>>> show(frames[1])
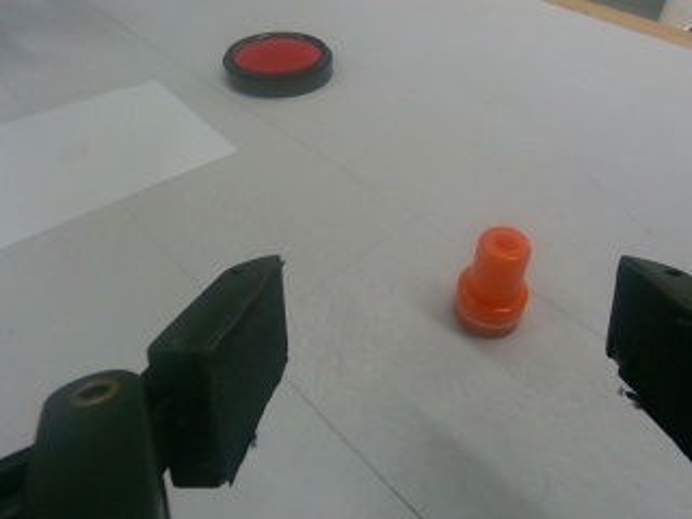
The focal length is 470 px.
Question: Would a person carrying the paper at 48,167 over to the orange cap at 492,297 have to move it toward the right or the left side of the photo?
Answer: right

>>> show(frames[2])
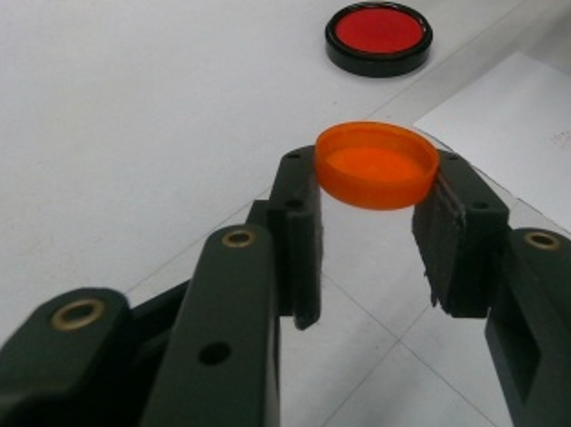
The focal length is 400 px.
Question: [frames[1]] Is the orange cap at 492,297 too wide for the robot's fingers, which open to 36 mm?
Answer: no

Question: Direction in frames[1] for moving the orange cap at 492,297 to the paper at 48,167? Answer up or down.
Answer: up

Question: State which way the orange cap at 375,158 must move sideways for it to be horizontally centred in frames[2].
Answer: left

